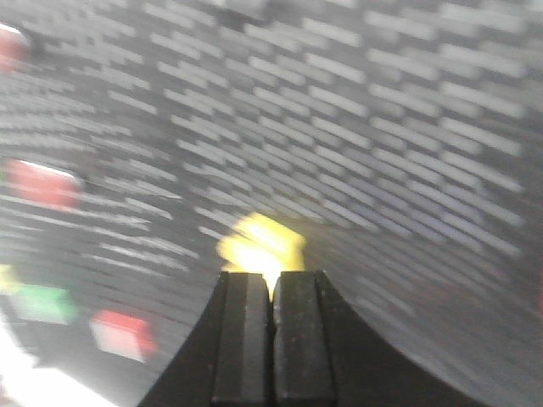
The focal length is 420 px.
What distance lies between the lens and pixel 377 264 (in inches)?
9.37

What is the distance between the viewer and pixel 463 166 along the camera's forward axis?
191mm

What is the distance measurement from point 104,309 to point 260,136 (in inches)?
10.18

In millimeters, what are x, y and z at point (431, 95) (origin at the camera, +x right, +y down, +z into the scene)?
(71, -43, 188)

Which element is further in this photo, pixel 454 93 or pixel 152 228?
pixel 152 228

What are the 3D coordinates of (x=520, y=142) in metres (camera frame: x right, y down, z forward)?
(0.103, -0.020, 0.175)

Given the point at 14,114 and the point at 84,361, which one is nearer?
the point at 14,114

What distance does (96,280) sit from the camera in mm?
395

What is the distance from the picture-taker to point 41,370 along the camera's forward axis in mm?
513

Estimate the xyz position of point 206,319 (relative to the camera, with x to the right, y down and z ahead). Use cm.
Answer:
(-1.4, 2.7, 8.9)

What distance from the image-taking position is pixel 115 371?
0.443 metres

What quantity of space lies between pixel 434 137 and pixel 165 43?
0.546 feet

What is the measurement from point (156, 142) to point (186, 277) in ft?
0.381

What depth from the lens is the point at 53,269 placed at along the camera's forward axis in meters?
0.380

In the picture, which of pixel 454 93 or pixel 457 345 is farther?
pixel 457 345

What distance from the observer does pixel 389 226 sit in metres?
0.225

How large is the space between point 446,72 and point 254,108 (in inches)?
4.08

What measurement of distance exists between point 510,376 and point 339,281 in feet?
0.326

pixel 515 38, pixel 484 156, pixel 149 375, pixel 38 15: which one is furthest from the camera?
pixel 149 375

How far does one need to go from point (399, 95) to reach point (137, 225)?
0.245m

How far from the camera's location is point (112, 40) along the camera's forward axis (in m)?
0.280

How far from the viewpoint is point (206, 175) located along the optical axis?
28.4 cm

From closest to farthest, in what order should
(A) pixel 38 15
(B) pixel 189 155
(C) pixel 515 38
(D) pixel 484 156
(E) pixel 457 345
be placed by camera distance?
1. (C) pixel 515 38
2. (D) pixel 484 156
3. (E) pixel 457 345
4. (B) pixel 189 155
5. (A) pixel 38 15
